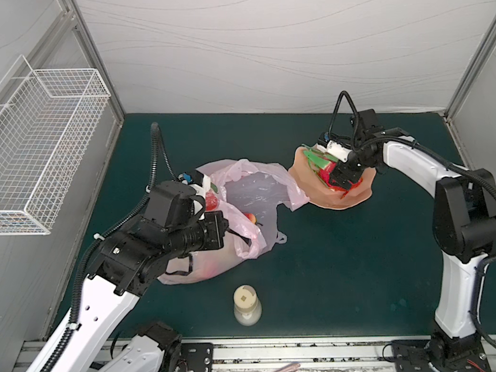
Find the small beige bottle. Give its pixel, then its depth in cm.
(248, 309), 73.7 cm
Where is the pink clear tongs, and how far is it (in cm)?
(290, 367), 74.2 cm
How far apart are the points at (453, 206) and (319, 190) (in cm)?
50.7
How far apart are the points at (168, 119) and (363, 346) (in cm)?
92.4
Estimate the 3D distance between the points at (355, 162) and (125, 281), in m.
0.600
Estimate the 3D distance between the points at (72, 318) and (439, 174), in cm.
57.6
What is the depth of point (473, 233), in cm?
54.9
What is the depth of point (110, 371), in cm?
55.2
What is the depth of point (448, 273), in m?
0.616
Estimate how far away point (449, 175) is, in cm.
57.2
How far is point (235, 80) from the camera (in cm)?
117.1
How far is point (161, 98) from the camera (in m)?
1.234
